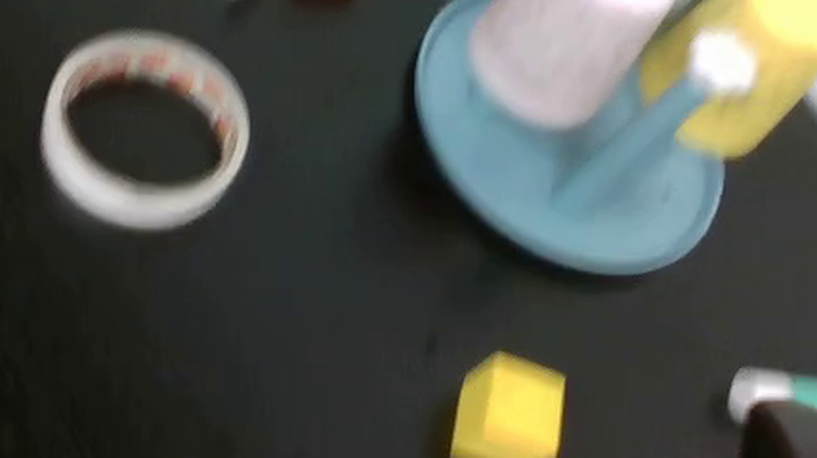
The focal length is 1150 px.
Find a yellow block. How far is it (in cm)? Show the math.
Pixel: (510, 405)
Edges: (459, 405), (559, 430)
Size in pixels = sqrt((559 - 459)**2 + (430 - 405)**2) = 103 px
Actual size ~ 4.4 cm
Depth = focal length * actual size / size in pixels = 1150 * 4.4 / 103 = 49.1 cm
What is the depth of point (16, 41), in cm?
52.2
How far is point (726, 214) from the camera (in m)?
0.62
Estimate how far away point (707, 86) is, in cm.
48.8
